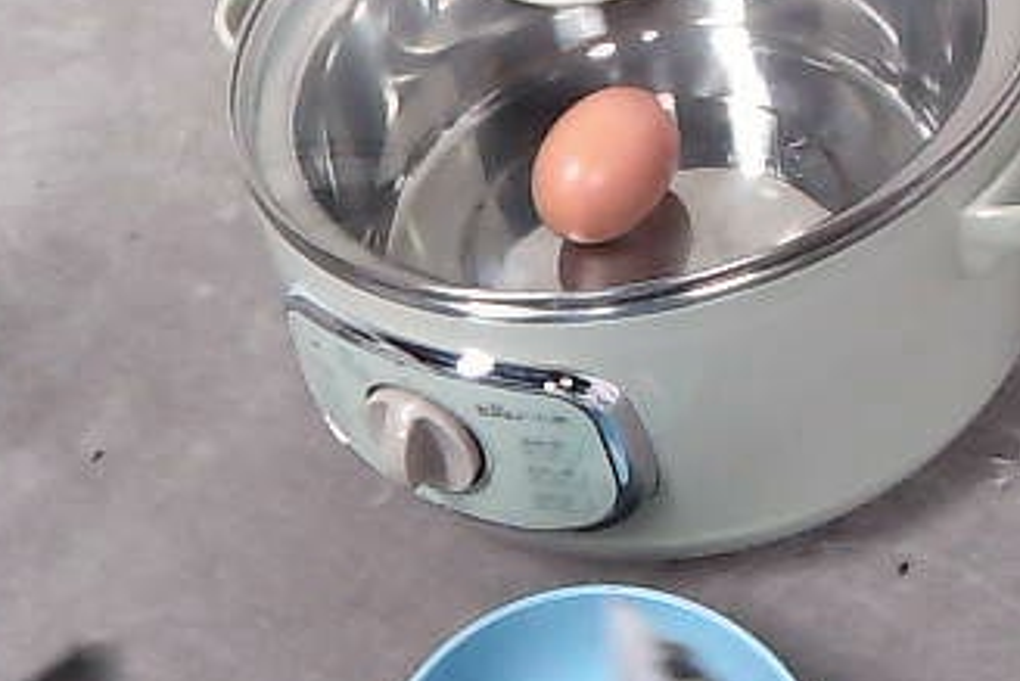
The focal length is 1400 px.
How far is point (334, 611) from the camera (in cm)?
47.8
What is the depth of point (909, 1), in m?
0.44
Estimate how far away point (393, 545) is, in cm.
48.8
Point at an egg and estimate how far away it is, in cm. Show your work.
Pixel: (607, 157)
Edge pixels: (547, 223), (663, 107)
Apparent span = √((663 - 547)² + (223 - 107)²) = 164 px
Physical span ≈ 5.4 cm
Distance from the camera = focal length × physical span / apparent span = 1400 × 5.4 / 164 = 46.1 cm
